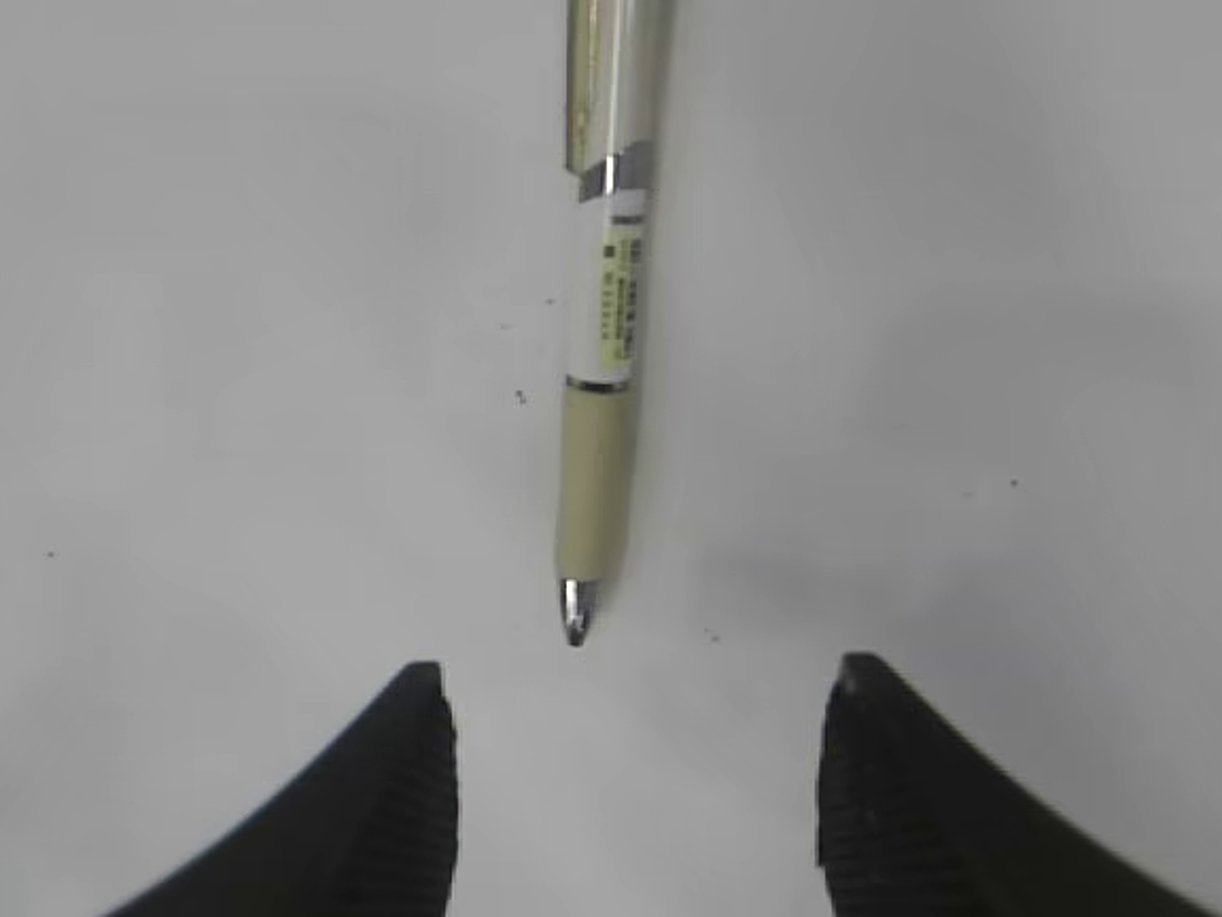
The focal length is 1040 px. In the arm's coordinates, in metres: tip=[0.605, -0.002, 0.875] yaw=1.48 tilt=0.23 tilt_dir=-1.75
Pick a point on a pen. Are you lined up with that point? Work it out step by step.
Pen: at (616, 32)
Going straight down, the gripper lands at: (723, 436)
Offset right in the picture ≈ -0.021 m
Offset up in the picture ≈ 0.068 m
Picture right, in the arm's axes = (cos(yaw), sin(yaw)) = (cos(1.48), sin(1.48)) = (0.091, 0.996)
Picture up, in the arm's axes = (-sin(yaw), cos(yaw)) = (-0.996, 0.091)
Move = offset right * picture right + offset up * picture up = -0.021 * (0.091, 0.996) + 0.068 * (-0.996, 0.091) = (-0.070, -0.015) m
Target = tip + move = (0.605, -0.002) + (-0.070, -0.015) = (0.535, -0.017) m
Distance to move = sqrt((-0.070)^2 + (-0.015)^2) = 0.072 m
Lined up (within 0.02 m)? 0.072 >= 0.02, so no
